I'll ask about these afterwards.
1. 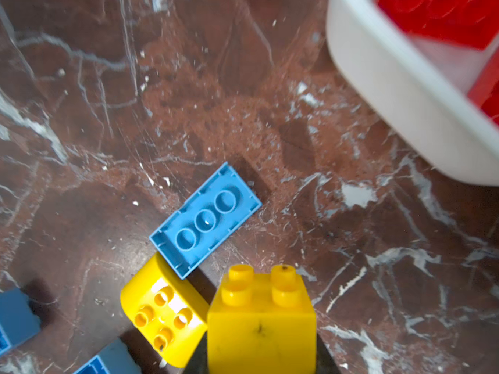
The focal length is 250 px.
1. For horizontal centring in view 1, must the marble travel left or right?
Right
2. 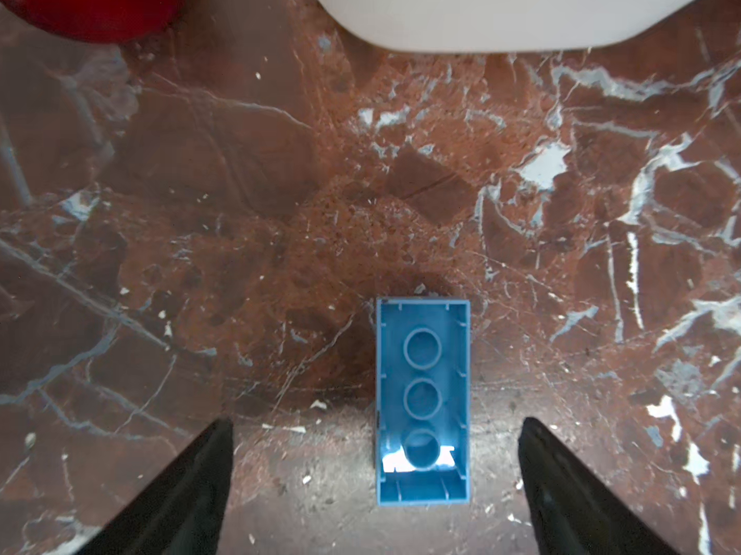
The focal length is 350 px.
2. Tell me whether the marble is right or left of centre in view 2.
Left
